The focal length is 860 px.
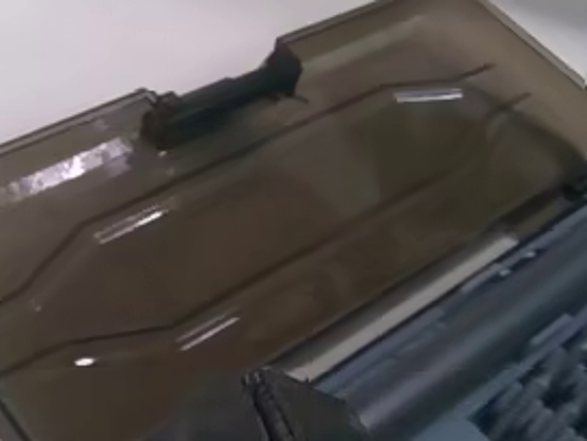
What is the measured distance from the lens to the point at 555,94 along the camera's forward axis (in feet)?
0.904

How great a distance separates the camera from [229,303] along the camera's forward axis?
7.79 inches

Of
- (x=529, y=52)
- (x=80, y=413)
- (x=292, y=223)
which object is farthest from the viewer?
(x=529, y=52)

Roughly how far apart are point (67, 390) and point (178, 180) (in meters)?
0.071

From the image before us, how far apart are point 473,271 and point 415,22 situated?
0.101 meters

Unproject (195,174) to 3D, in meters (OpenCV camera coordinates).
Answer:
(-0.026, -0.012, 0.227)

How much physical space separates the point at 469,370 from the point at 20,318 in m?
0.097

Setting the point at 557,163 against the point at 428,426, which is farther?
the point at 557,163

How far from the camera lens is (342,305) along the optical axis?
20.4 cm

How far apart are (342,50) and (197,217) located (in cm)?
8.8

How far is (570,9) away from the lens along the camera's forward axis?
1.129ft

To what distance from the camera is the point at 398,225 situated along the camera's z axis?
22.8 centimetres

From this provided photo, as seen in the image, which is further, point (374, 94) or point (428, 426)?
point (374, 94)

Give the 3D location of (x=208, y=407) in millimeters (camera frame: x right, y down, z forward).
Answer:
(-8, 18, 82)

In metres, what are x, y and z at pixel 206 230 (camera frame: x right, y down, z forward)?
(-0.022, 0.003, 0.213)

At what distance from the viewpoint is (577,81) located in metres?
0.281

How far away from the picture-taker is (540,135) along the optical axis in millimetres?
263

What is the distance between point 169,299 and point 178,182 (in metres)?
0.039

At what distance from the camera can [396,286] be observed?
0.213 metres

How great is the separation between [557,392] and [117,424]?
9.2cm

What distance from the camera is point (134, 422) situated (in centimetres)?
17.0

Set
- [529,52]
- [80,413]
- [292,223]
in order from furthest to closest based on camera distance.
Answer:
[529,52]
[292,223]
[80,413]
